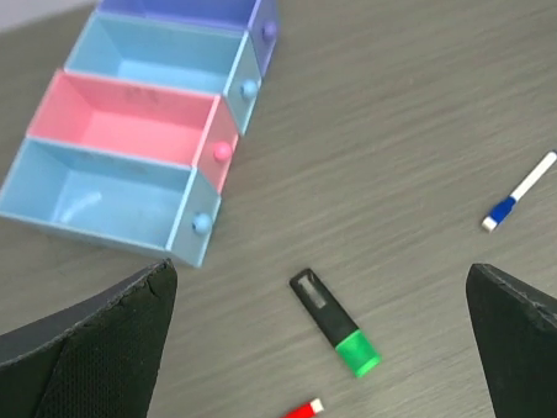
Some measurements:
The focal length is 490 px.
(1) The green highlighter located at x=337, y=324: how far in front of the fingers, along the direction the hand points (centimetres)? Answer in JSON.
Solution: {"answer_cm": 10.7}
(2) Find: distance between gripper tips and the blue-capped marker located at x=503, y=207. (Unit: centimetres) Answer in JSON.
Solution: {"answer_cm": 34.5}
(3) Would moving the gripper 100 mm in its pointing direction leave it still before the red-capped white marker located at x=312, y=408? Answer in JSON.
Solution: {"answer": false}
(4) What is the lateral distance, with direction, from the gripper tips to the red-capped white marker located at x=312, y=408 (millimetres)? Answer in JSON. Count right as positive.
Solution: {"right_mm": -16}
